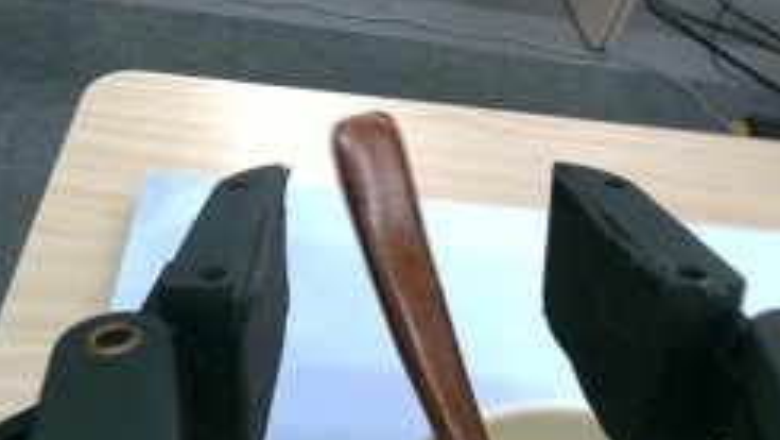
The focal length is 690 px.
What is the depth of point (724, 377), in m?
0.071
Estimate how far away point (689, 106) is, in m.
1.668
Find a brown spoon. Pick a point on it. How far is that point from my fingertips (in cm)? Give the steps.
Where the fingertips would meet: at (419, 216), depth: about 11.4 cm
Brown spoon: at (370, 161), depth: about 15.3 cm
Ahead = object depth - fingertip depth = 15.3 - 11.4 = 3.9 cm
Right of the fingertips: about -0.7 cm
Down from the fingertips: about -1.0 cm
Total distance = sqrt(ahead^2 + right^2 + down^2) = sqrt(3.9^2 + (-0.7)^2 + (-1.0)^2) = 4.1 cm
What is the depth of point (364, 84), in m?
1.497
